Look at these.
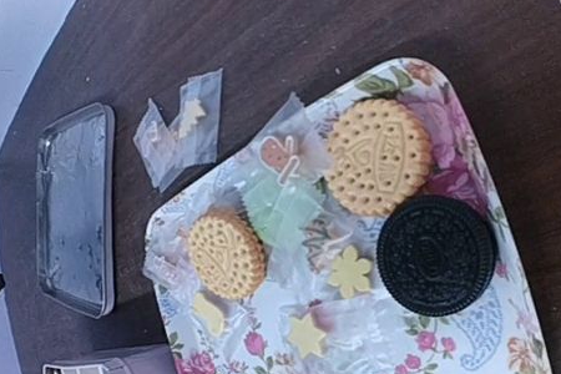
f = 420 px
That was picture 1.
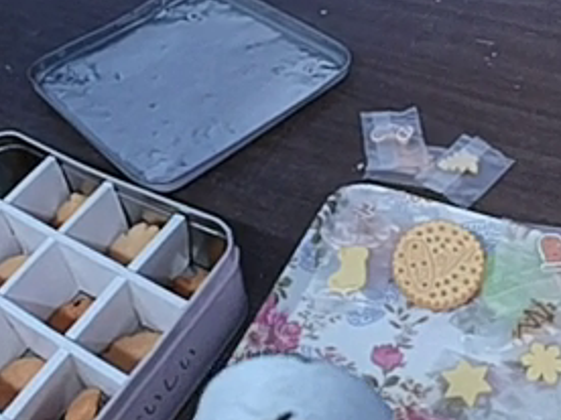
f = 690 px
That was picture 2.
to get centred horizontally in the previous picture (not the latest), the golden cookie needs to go left.
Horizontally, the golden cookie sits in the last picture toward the right.
